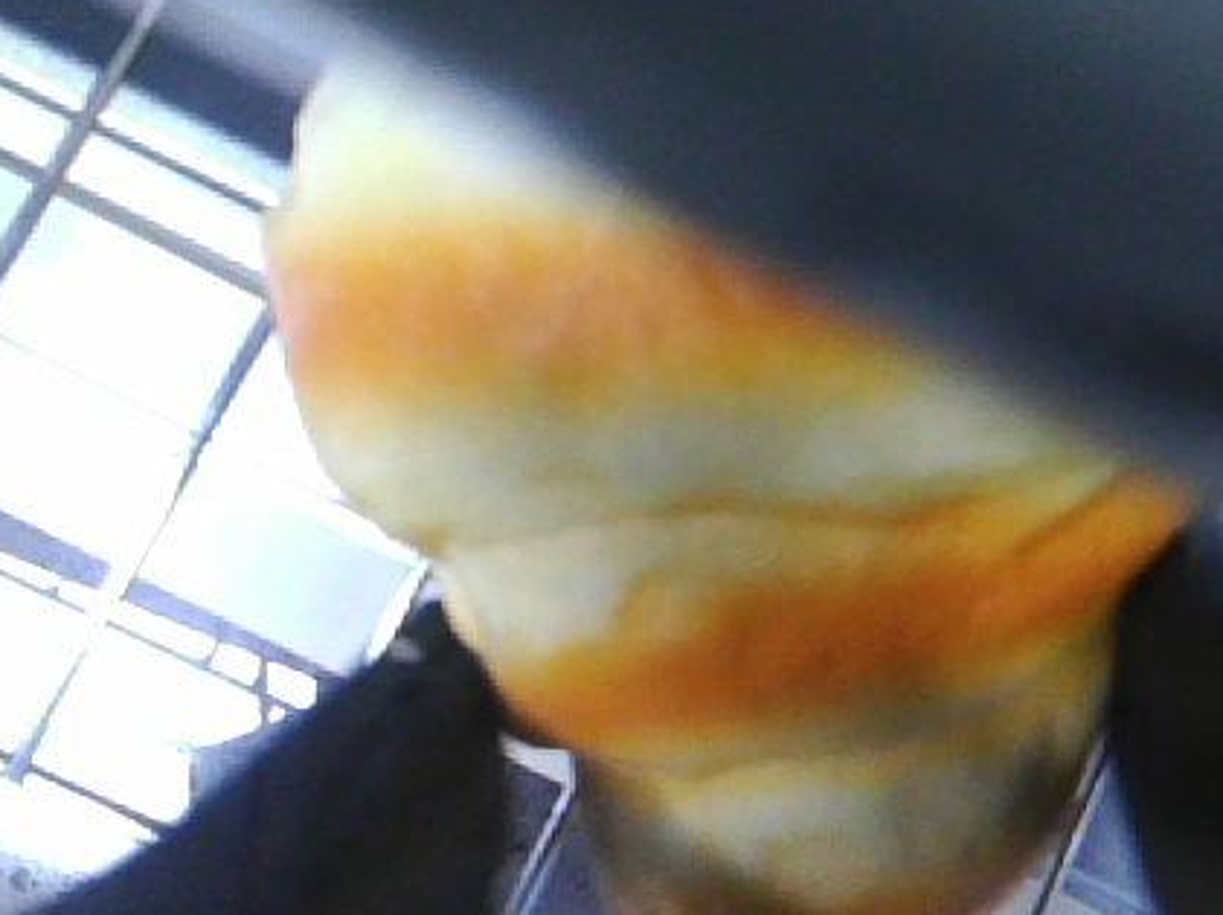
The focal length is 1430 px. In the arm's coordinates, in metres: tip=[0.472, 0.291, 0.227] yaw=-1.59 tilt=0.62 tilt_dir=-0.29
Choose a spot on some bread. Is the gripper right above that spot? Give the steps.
Bread: pixel (765, 562)
Where the gripper would land: (809, 696)
Gap right in the picture ~ -0.009 m
Gap up in the picture ~ 0.009 m
Picture right, in the arm's axes = (cos(yaw), sin(yaw)) = (cos(-1.59), sin(-1.59)) = (-0.019, -1.000)
Picture up, in the arm's axes = (-sin(yaw), cos(yaw)) = (1.000, -0.019)
Move = gap right * picture right + gap up * picture up = -0.009 * (-0.019, -1.000) + 0.009 * (1.000, -0.019) = (0.009, 0.009) m
New position = tip + move = (0.472, 0.291) + (0.009, 0.009) = (0.481, 0.300) m
Distance to move = sqrt(0.009**2 + 0.009**2) = 0.013 m
Lined up (within 0.02 m)? 0.013 < 0.02, so yes
